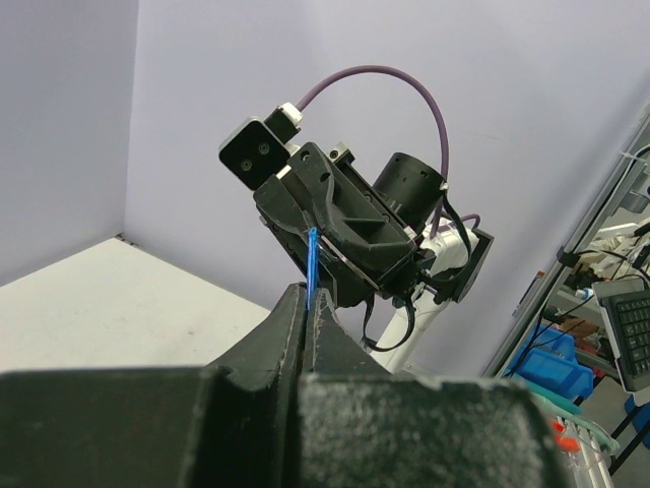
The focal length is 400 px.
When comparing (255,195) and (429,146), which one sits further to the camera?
(429,146)

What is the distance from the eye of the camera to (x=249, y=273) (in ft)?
3.486

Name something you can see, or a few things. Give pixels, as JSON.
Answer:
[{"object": "tag", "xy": [312, 257]}]

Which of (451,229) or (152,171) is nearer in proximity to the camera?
(451,229)

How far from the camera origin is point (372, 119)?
0.814 meters

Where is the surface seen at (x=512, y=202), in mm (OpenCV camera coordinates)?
(375, -90, 787)

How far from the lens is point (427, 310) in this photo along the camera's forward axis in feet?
1.999

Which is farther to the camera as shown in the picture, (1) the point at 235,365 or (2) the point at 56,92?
(2) the point at 56,92

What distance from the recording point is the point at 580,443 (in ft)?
2.955

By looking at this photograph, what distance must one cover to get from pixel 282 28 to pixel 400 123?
30.8 cm

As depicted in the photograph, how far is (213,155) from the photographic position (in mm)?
968

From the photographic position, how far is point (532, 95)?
0.709m

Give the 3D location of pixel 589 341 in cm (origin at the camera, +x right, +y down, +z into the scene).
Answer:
(93.5, 32.4, 138.4)

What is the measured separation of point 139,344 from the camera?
0.787m

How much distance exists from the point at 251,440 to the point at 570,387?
4.195 feet

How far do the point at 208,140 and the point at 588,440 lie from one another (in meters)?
1.139

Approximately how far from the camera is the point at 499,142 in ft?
2.479

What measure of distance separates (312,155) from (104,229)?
3.354 feet
